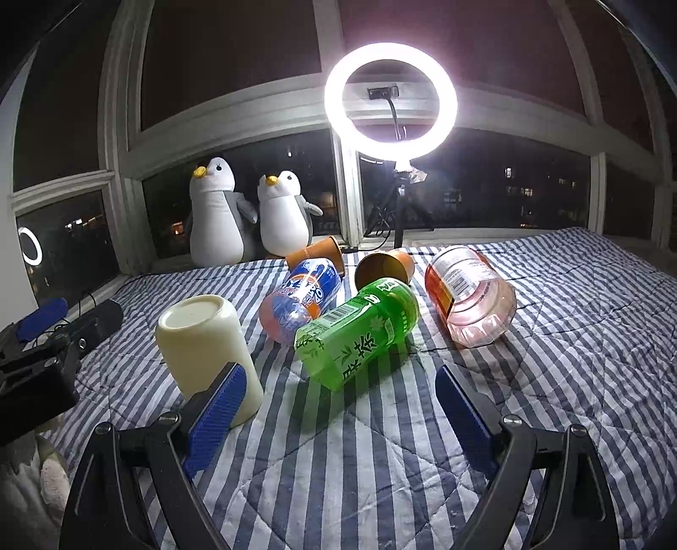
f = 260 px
Operator: Check whether the green bottle at (334, 344) measures more than 4 cm from side to side.
Robot: yes
Operator: Measure the green bottle at (334, 344) for me, longest side. Measure in cm. A rough figure will do.
Robot: 13 cm
Operator: The green bottle at (334, 344) and the striped quilt at (365, 466): which of them is farther from the lens?
Robot: the green bottle
